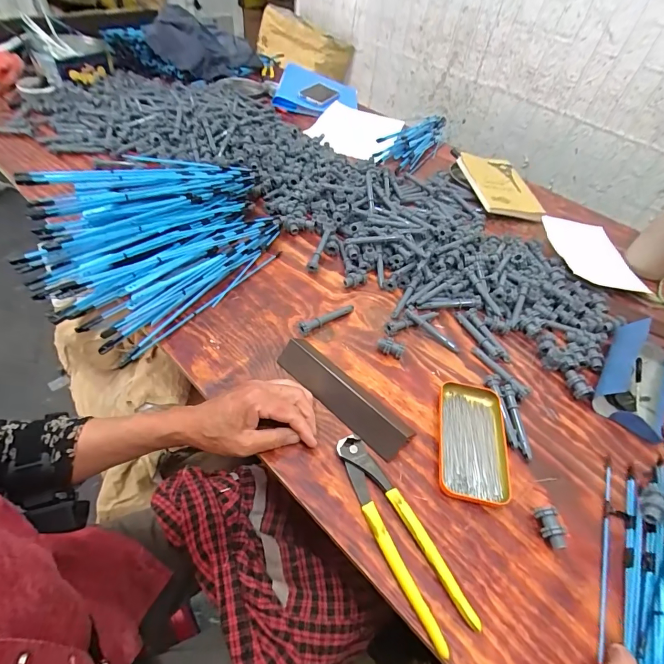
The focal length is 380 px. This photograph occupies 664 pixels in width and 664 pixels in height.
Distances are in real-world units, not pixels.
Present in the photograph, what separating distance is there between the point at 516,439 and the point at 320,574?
342 millimetres

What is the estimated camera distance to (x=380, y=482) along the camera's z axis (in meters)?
0.415

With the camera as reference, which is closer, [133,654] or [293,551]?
[133,654]

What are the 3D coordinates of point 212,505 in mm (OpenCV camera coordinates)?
(-176, 255, 563)

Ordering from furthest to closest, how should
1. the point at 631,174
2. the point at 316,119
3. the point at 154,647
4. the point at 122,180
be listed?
the point at 631,174
the point at 316,119
the point at 122,180
the point at 154,647

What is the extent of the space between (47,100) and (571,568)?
143.7cm

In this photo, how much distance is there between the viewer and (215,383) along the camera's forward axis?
484 millimetres

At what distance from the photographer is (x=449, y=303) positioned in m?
0.611

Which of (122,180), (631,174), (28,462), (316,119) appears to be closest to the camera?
(28,462)

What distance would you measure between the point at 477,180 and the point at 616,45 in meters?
1.221

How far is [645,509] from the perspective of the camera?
40.2 cm

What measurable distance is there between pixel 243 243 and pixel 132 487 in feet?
1.992

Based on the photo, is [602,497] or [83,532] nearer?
[602,497]

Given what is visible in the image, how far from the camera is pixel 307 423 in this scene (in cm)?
43.4

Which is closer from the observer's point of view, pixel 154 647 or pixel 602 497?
pixel 602 497

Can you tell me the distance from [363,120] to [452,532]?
3.937 feet

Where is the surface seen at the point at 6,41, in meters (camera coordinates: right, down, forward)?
(-0.957, -0.856, 1.128)

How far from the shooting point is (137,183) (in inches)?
23.67

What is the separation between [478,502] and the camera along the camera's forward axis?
40.9cm

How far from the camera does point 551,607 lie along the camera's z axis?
363 millimetres

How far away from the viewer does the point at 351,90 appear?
4.313 ft

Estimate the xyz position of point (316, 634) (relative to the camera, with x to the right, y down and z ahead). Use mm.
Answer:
(-21, 399, 505)

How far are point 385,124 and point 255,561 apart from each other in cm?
116.4
